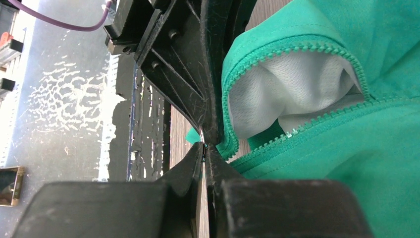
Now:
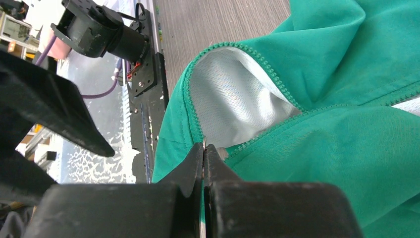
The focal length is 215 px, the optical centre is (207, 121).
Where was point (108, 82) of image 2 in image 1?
[96, 10]
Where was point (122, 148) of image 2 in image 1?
[103, 91]
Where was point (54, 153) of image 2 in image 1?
[12, 82]
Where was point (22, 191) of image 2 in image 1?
moved
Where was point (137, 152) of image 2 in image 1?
[122, 100]
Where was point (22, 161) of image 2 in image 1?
out of view
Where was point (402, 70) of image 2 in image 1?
out of view
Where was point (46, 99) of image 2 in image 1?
moved
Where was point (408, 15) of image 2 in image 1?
out of view
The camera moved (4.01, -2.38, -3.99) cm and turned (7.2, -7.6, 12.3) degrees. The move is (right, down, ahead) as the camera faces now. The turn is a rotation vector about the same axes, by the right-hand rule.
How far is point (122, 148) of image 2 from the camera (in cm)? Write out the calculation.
In image 1: (103, 91)
Lens distortion: small
Without the rotation = (103, 91) rotated by (-7.2, 7.6, -12.3) degrees = (135, 137)
Parallax in x = 135 − 122 = 13 px
Pixels from centre = 135 − 207 = -72 px
Depth = (focal length × move right − pixels from centre × move ahead) / parallax = (215 × 4.01 − (-72) × (-3.99)) / 13 = (862.15 − 287.28) / 13 = 574.87 / 13 = 44.2 cm
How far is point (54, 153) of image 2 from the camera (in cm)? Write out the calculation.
In image 1: (12, 82)
Lens distortion: small
Without the rotation = (12, 82) rotated by (-7.2, 7.6, -12.3) degrees = (58, 147)
Parallax in y = 147 − 153 = -6 px, too small to triangulate
Depth ≈ 66.1 cm
